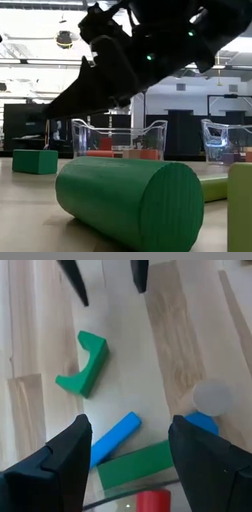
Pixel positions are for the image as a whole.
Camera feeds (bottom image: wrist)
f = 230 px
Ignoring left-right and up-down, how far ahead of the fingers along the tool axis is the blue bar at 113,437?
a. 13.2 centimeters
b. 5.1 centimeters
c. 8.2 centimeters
c.
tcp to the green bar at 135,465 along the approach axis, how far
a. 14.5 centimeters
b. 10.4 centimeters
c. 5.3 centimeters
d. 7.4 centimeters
d.
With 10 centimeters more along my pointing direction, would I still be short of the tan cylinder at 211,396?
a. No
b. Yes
a.
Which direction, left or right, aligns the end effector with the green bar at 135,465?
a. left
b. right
b.
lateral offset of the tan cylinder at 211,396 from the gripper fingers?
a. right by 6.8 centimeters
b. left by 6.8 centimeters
a.
